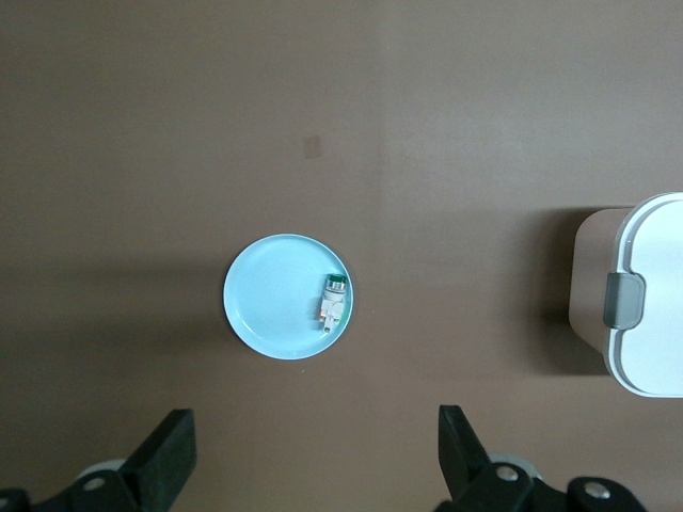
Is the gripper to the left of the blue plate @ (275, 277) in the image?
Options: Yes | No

No

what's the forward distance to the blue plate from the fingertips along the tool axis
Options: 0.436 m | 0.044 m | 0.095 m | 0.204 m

0.436 m

